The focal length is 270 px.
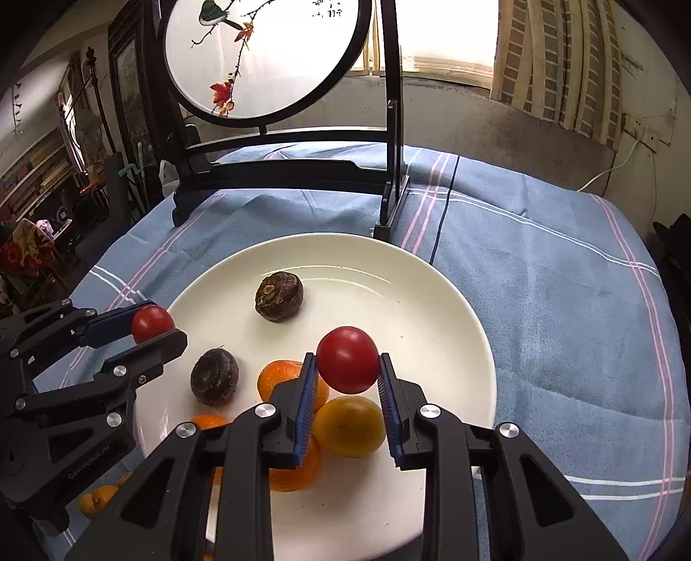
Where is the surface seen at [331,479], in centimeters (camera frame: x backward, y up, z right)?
(-13.2, -11.2, -0.9)

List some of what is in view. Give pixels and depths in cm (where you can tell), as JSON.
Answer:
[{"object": "black stand", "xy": [263, 56]}, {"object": "white plate", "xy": [388, 302], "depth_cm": 21.4}]

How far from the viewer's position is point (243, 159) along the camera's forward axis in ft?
1.596

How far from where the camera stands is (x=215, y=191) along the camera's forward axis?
0.426m

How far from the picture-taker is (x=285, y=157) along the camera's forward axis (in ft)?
1.511

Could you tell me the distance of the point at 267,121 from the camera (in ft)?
0.884

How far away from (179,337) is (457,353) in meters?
0.174

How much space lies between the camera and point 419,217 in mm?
312

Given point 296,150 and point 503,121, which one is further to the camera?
point 503,121

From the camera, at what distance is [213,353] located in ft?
0.561

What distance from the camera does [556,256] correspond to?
24.5 cm

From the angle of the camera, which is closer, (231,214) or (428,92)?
(231,214)

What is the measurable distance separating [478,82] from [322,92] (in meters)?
0.720

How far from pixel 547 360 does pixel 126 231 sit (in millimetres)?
2127

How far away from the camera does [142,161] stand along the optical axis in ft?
3.613

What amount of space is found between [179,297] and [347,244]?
0.159 metres

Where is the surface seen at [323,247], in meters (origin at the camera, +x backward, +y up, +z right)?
(-0.239, 0.043, -0.021)

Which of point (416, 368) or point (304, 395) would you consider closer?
point (304, 395)
